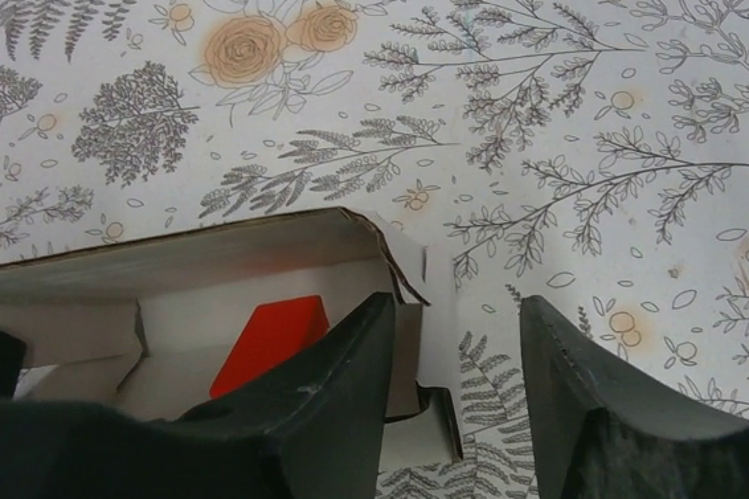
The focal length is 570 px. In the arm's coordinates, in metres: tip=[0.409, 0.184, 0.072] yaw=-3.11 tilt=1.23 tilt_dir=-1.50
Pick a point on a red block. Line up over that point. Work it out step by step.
Red block: at (287, 324)
Spot straight below the gripper: (479, 351)
Offset right in the image ≈ -0.063 m
Offset up in the image ≈ 0.005 m
Image right, in the arm's axes = (cos(yaw), sin(yaw)) = (cos(-3.11), sin(-3.11)) = (-1.000, -0.032)
Image up, in the arm's axes = (-sin(yaw), cos(yaw)) = (0.032, -1.000)
Move = offset right · image right + offset up · image up = -0.063 · (-1.000, -0.032) + 0.005 · (0.032, -1.000) = (0.063, -0.003) m
New position = tip + move = (0.409, 0.184) + (0.063, -0.003) = (0.472, 0.181) m
Distance to move = √(0.063² + (-0.003)²) = 0.063 m
Already lined up (within 0.02 m)? 0.063 ≥ 0.02, so no
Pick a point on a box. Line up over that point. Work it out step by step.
Box: at (129, 313)
Spot straight below the gripper: (479, 351)
Offset right in the image ≈ -0.126 m
Offset up in the image ≈ 0.012 m
Image right, in the arm's axes = (cos(yaw), sin(yaw)) = (cos(-3.11), sin(-3.11)) = (-1.000, -0.032)
Image up, in the arm's axes = (-sin(yaw), cos(yaw)) = (0.032, -1.000)
Move = offset right · image right + offset up · image up = -0.126 · (-1.000, -0.032) + 0.012 · (0.032, -1.000) = (0.126, -0.008) m
New position = tip + move = (0.409, 0.184) + (0.126, -0.008) = (0.535, 0.176) m
Distance to move = √(0.126² + (-0.008)²) = 0.126 m
Already lined up (within 0.02 m)? 0.126 ≥ 0.02, so no
